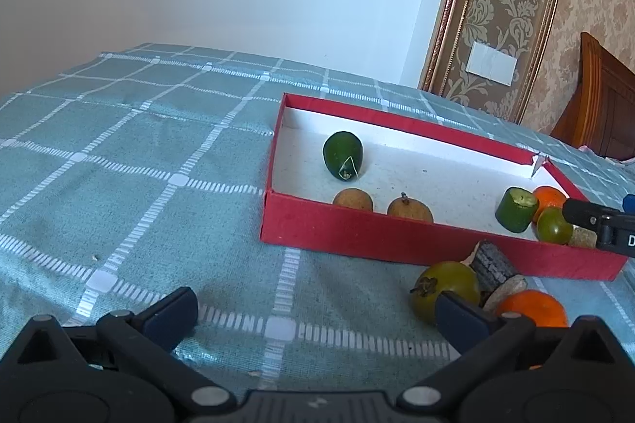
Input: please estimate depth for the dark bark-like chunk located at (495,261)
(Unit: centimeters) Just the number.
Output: 17.6
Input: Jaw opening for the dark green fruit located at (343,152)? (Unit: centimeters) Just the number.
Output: 3.0
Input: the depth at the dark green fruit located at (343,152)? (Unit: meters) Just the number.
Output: 0.262
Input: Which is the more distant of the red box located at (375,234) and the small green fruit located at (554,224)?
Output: small green fruit
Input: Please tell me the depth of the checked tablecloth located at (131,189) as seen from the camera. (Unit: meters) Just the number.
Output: 0.214
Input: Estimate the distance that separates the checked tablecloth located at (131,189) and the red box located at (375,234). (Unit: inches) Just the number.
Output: 6.1
